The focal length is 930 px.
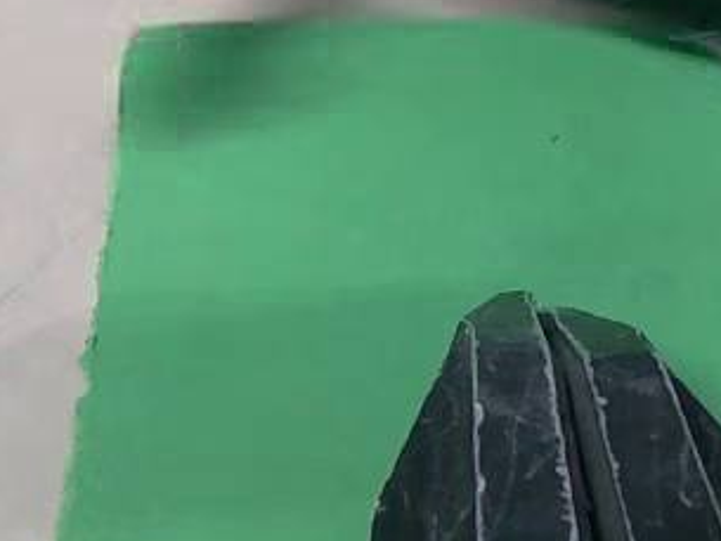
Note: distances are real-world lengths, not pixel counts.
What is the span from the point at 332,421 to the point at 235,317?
0.057 ft

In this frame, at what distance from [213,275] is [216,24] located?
4.0 centimetres

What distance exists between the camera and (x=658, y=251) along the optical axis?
10.6cm

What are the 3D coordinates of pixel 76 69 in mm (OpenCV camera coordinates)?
(-36, -26, 124)

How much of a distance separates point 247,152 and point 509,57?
38 millimetres

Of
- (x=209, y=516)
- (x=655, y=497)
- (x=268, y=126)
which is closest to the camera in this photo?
(x=655, y=497)

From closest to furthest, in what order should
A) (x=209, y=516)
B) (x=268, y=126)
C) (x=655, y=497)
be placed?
(x=655, y=497) < (x=209, y=516) < (x=268, y=126)

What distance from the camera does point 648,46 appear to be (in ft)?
0.407

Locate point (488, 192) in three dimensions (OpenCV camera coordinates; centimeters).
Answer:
(1.6, -1.0, 11.3)

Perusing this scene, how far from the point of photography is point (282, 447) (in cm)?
9.6

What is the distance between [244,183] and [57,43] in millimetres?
33

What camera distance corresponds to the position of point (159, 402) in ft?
0.333

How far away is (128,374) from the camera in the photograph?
10.4 centimetres

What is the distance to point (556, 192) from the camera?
11.2cm

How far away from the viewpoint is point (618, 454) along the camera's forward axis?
0.225 ft

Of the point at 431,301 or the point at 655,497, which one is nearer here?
the point at 655,497

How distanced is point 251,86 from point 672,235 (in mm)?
58

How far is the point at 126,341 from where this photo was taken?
0.106 m

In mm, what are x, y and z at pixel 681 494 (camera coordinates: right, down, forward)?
(23, 16, 65)

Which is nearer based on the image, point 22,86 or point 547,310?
point 547,310

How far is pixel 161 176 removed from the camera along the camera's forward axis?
11.7 cm

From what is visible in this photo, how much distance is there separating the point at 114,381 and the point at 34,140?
0.034m
